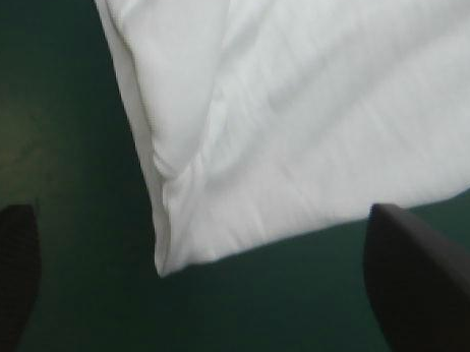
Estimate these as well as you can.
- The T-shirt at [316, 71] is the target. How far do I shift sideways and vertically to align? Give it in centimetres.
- 5 centimeters right and 1 centimeter up in the tool frame.
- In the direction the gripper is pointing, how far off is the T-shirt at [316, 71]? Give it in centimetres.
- The T-shirt at [316, 71] is 11 centimeters ahead.
